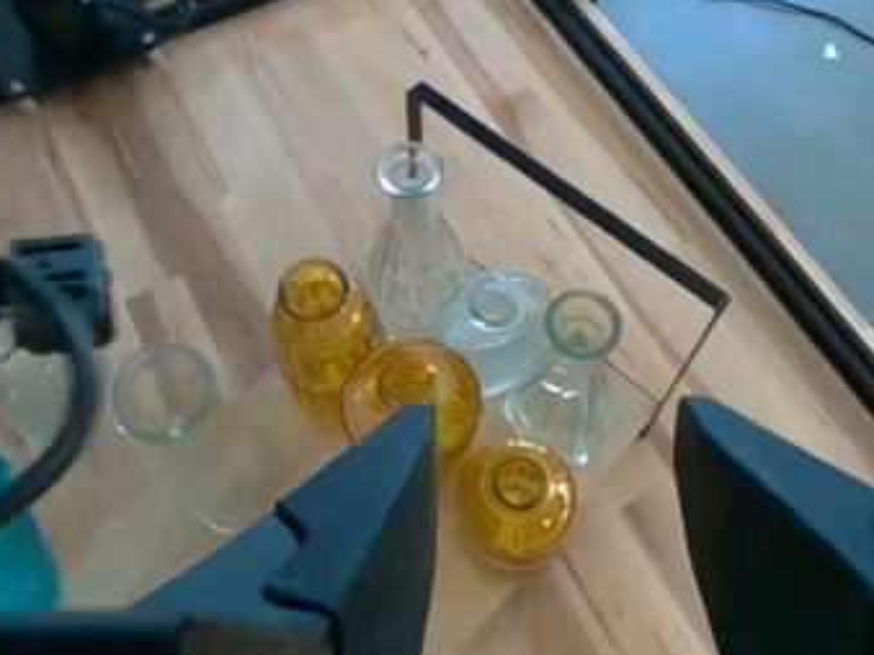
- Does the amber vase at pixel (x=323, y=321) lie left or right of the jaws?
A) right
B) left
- B
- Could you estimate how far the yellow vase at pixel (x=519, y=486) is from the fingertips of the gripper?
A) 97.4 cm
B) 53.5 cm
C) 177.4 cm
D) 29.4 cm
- D
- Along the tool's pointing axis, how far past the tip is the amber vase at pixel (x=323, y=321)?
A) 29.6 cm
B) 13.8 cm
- A
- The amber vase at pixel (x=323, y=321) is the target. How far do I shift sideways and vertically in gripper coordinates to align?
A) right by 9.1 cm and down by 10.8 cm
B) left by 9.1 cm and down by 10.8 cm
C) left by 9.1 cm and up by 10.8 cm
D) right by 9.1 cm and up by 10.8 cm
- B
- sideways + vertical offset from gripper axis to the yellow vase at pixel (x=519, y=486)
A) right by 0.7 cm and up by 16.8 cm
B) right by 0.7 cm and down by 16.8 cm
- B
